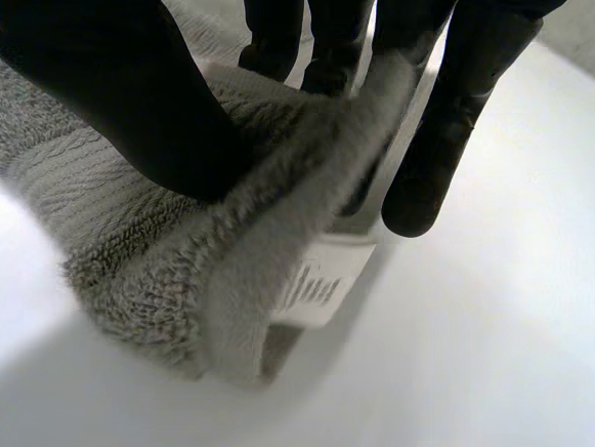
Question: How far back from the lens is the surface at (320, 385) (centimeters)? No need to be exact. Spell it out.
Answer: Fourteen centimetres

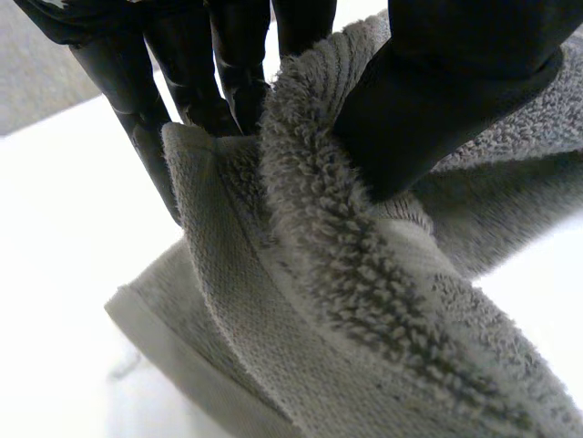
Question: How far back from the lens is the surface at (61, 328) (centimeters)? No need to be exact. Spell it out.
Answer: Twenty-two centimetres

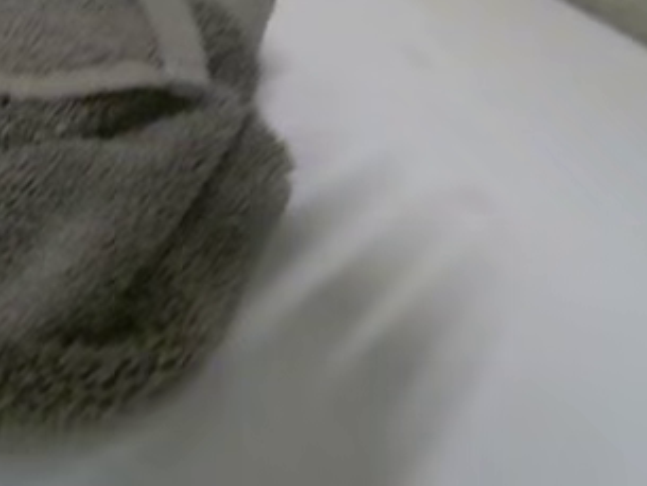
Question: How far back from the lens is the surface at (410, 414) (centimeters)? No need to be exact. Spell it out.
Answer: Twenty-three centimetres

